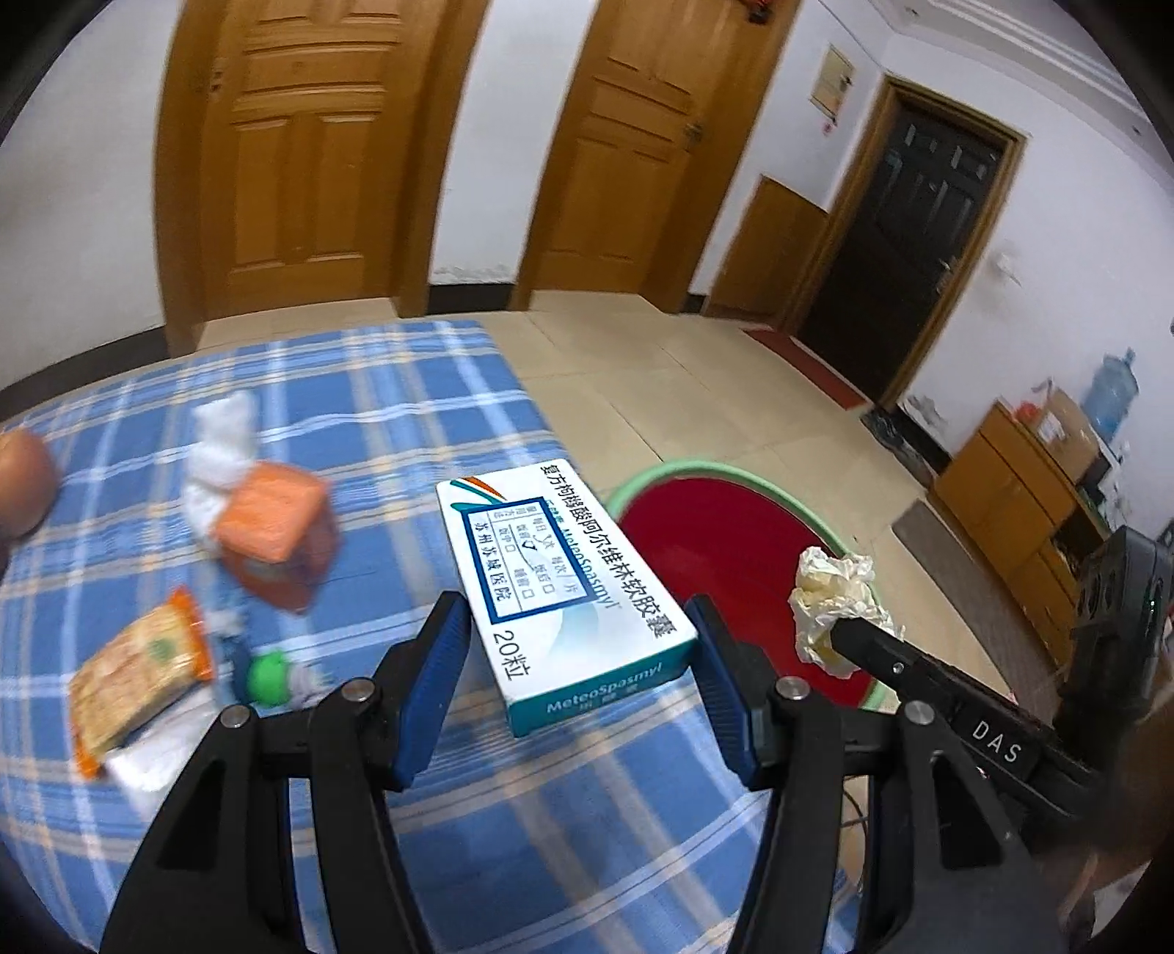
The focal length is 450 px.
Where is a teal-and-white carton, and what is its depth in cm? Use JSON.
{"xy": [577, 624], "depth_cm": 10.4}
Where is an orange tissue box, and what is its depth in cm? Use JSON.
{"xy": [275, 531], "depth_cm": 15.3}
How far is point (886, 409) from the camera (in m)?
2.142
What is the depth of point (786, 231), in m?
2.084
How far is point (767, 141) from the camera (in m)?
1.580
